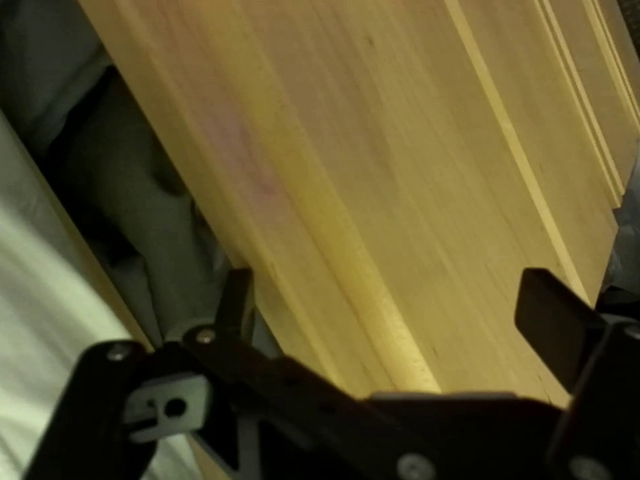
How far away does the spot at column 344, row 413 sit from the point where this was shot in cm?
The spot at column 344, row 413 sits about 8.3cm away.
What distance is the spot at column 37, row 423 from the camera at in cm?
It's 12.3cm away.
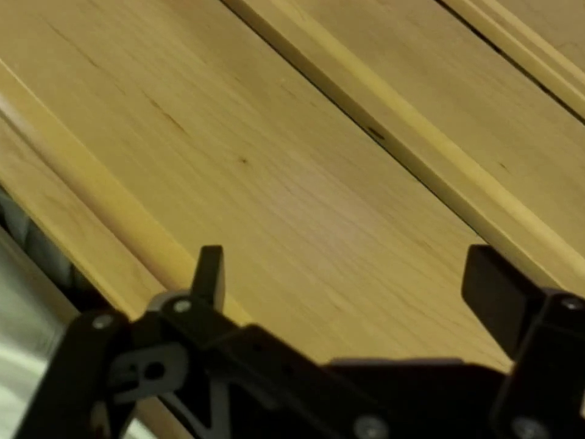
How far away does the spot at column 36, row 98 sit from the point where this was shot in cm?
The spot at column 36, row 98 sits about 24.3cm away.
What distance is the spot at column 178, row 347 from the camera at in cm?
It's 10.6cm away.
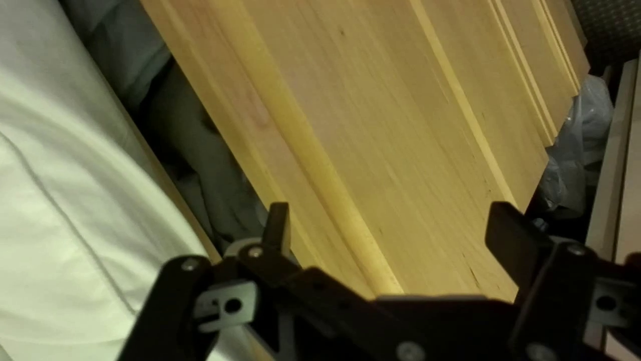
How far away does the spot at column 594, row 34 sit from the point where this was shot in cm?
The spot at column 594, row 34 sits about 122.9cm away.
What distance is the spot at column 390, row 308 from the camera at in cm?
It's 9.1cm away.
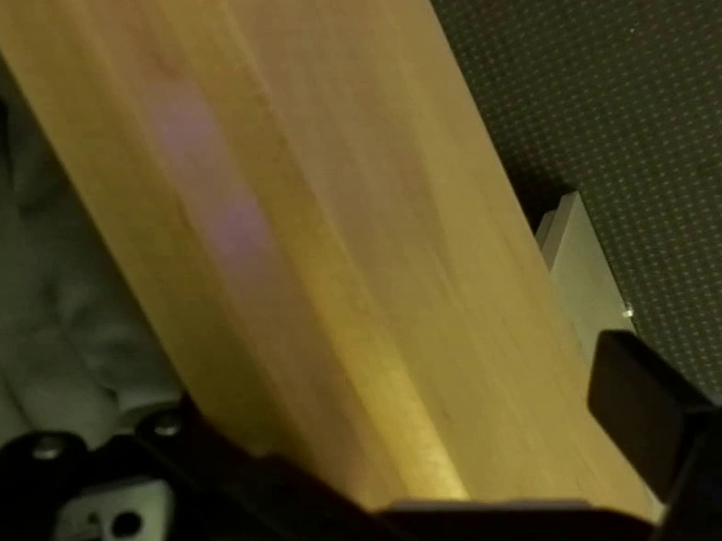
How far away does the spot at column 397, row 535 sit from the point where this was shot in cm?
The spot at column 397, row 535 sits about 8.2cm away.
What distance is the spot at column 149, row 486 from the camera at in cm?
It's 10.6cm away.
